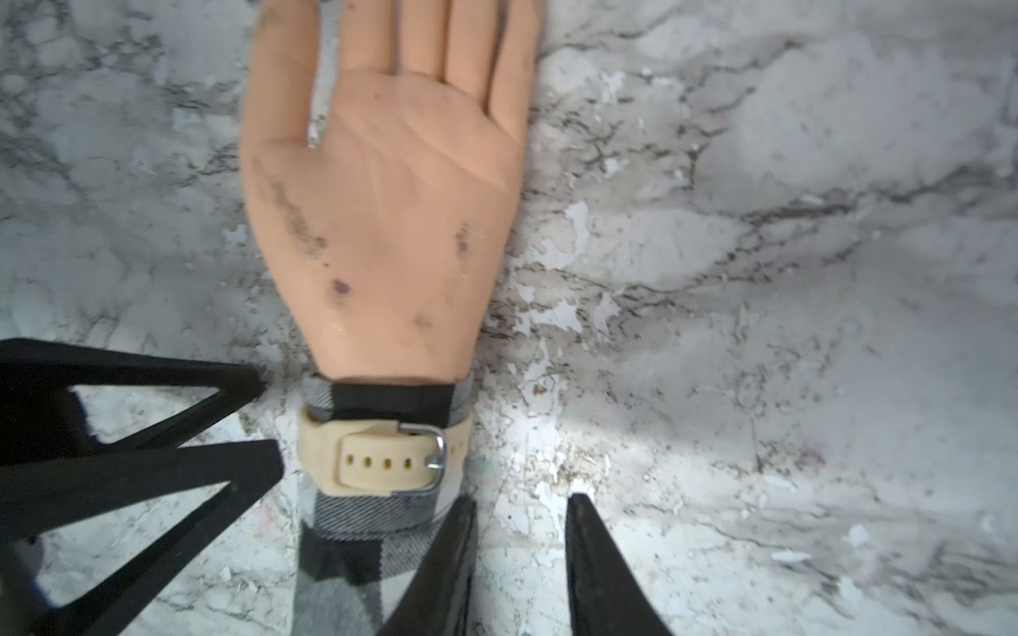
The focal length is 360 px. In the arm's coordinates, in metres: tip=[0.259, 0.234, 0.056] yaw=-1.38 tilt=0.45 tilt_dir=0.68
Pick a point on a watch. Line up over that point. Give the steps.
Watch: pixel (385, 458)
Spot straight below the gripper: (540, 440)
Error right in the picture ≈ -0.041 m
Error up in the picture ≈ 0.010 m (as if seen from straight overhead; perspective puts the point's pixel below the landing spot)
Picture right, in the arm's axes = (cos(yaw), sin(yaw)) = (cos(-1.38), sin(-1.38)) = (0.190, -0.982)
Picture up, in the arm's axes = (-sin(yaw), cos(yaw)) = (0.982, 0.190)
Move = error right * picture right + error up * picture up = -0.041 * (0.190, -0.982) + 0.010 * (0.982, 0.190) = (0.002, 0.042) m
Goal = tip + move = (0.259, 0.234) + (0.002, 0.042) = (0.261, 0.276) m
Length of the move = sqrt(0.002^2 + 0.042^2) = 0.042 m
Lined up before the move (within 0.02 m)? 0.042 >= 0.02, so no
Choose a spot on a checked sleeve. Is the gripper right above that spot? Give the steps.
Checked sleeve: pixel (380, 512)
Spot straight below the gripper: (540, 440)
Error right in the picture ≈ -0.043 m
Error up in the picture ≈ -0.006 m
Picture right, in the arm's axes = (cos(yaw), sin(yaw)) = (cos(-1.38), sin(-1.38)) = (0.190, -0.982)
Picture up, in the arm's axes = (-sin(yaw), cos(yaw)) = (0.982, 0.190)
Move = error right * picture right + error up * picture up = -0.043 * (0.190, -0.982) + (-0.006) * (0.982, 0.190) = (-0.014, 0.041) m
Goal = tip + move = (0.259, 0.234) + (-0.014, 0.041) = (0.245, 0.275) m
Length of the move = sqrt((-0.014)^2 + 0.041^2) = 0.043 m
Lined up (within 0.02 m)? 0.043 >= 0.02, so no
